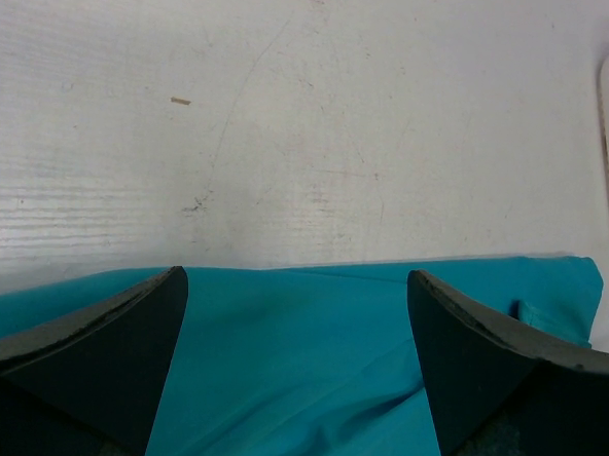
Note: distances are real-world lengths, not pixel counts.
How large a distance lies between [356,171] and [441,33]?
0.559 feet

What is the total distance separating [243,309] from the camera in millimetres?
212

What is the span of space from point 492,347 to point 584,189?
0.526 m

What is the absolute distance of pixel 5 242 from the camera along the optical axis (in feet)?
0.573

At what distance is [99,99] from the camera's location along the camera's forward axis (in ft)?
0.652

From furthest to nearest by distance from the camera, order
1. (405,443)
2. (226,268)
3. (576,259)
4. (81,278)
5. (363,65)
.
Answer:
(576,259)
(363,65)
(405,443)
(226,268)
(81,278)

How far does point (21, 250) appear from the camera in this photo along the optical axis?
0.177 meters

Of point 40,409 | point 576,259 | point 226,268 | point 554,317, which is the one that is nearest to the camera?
point 40,409

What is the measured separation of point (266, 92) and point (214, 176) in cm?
6.5

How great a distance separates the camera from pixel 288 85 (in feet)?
0.856

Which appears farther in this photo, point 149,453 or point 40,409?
point 149,453

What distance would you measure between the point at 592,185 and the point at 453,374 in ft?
1.751

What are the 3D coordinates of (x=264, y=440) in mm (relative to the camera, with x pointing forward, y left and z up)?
(219, 22, -116)

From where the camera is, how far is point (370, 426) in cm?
24.5

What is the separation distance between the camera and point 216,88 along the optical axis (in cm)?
23.3

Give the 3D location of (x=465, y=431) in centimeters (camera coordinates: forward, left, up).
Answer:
(9.4, -3.8, -4.8)

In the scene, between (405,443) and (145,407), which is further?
(405,443)

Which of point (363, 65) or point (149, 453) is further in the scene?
point (363, 65)

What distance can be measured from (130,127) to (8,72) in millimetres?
53

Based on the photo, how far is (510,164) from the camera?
403 millimetres

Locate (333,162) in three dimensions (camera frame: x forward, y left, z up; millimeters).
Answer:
(277, -20, 45)

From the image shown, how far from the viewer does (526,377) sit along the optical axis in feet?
0.219
